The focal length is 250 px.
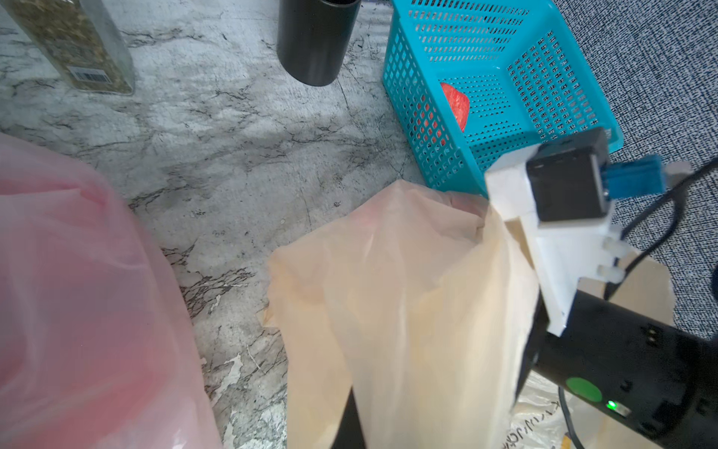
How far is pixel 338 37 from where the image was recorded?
0.26 meters

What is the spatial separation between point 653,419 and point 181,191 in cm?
33.6

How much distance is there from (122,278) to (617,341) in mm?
254

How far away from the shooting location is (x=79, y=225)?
134 mm

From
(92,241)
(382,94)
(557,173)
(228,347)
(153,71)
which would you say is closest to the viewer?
(557,173)

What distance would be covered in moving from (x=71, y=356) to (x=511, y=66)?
0.63 metres

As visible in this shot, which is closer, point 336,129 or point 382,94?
point 336,129

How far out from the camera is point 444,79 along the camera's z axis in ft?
1.33

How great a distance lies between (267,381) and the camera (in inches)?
8.55

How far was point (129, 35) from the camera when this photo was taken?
0.792 feet

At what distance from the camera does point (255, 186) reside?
0.829 feet

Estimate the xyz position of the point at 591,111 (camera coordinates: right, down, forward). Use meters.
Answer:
(0.356, -0.176, 0.398)

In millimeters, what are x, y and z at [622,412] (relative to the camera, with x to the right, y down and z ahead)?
(121, 81, 118)

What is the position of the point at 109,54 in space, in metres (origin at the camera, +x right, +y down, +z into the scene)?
(-0.201, -0.127, 0.196)

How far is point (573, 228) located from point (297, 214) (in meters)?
0.22

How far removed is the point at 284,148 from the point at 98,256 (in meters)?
0.18

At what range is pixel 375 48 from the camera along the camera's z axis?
36.7cm

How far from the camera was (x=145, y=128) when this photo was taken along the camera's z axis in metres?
0.23

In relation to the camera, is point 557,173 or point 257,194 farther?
point 257,194

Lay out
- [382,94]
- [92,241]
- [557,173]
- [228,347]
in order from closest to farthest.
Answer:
1. [557,173]
2. [92,241]
3. [228,347]
4. [382,94]

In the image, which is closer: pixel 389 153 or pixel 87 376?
pixel 87 376

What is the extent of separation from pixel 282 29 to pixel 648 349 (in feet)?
1.19

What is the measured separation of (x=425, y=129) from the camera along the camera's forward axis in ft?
0.94
